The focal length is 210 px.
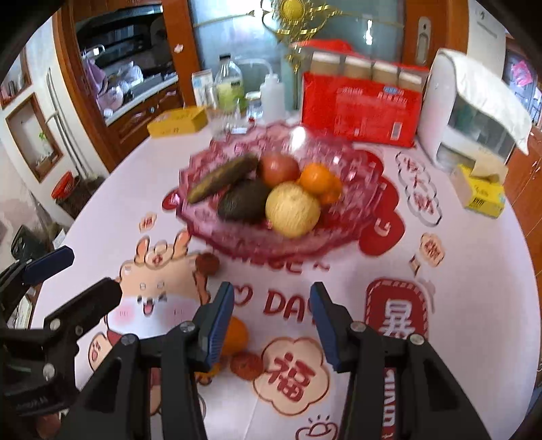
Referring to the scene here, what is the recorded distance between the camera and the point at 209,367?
0.214 ft

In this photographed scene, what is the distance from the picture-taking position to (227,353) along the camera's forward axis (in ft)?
0.59

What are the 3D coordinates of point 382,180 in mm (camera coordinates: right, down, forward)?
(207, -97, 339)

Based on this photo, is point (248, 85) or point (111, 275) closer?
point (111, 275)

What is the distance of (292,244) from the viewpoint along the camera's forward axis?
22.5 centimetres

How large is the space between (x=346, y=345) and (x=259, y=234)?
0.680 ft

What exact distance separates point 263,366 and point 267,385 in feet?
0.09

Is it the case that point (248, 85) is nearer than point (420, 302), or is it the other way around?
point (420, 302)

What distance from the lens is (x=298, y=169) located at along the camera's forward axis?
0.977 ft

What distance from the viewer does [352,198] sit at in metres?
0.26

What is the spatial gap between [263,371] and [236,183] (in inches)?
8.91

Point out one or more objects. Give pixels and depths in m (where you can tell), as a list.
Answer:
- yellow round fruit (293, 210): 0.225 m
- avocado (242, 203): 0.252 m
- reddish lychee-like fruit (246, 366): 0.167 m
- dark banana (220, 178): 0.230 m
- red fruit (279, 169): 0.285 m
- pink glass bowl (356, 213)

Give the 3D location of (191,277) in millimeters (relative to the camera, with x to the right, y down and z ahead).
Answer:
(-106, 59, 254)

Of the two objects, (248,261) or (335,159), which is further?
(335,159)

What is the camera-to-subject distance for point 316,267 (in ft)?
0.83

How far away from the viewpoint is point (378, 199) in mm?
218

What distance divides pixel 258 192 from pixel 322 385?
24.1cm

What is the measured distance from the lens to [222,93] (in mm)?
450
